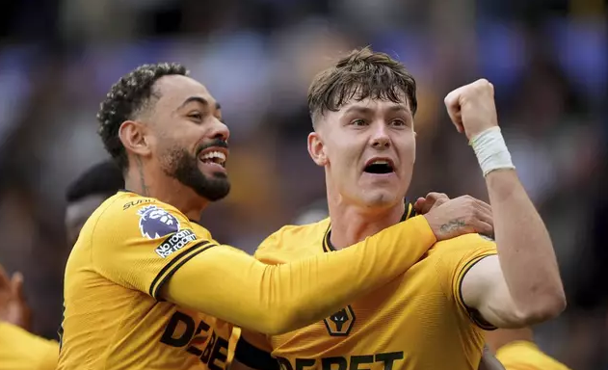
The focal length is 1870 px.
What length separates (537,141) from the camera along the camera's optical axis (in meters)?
18.9

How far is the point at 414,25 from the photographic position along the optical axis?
67.6 feet

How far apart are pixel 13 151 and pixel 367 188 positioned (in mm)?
14196

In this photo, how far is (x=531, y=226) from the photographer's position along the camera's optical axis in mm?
6952

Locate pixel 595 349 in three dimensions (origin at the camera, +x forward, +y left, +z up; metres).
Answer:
(16.79, -2.63, -1.48)

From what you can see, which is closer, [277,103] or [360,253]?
[360,253]

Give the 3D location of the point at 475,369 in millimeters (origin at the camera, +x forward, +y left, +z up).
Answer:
(8234, -756, -814)

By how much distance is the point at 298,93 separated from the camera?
67.1 feet

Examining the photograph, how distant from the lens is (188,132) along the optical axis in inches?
402

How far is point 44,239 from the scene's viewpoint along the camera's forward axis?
2071 centimetres

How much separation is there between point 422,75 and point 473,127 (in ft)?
40.3

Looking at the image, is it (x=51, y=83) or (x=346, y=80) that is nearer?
(x=346, y=80)

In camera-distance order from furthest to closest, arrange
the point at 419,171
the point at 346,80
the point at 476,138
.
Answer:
the point at 419,171
the point at 346,80
the point at 476,138

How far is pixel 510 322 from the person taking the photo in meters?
7.11

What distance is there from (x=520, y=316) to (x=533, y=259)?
0.76 feet

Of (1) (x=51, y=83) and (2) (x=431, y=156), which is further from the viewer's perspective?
(1) (x=51, y=83)

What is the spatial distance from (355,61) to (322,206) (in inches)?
356

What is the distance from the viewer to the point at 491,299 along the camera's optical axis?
23.7ft

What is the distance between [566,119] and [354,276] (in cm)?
1174

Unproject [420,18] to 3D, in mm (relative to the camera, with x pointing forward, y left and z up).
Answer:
(20640, -1289, 1838)

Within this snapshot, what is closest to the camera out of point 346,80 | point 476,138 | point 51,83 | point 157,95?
point 476,138

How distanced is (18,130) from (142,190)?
1244cm

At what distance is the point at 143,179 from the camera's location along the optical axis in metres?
10.2
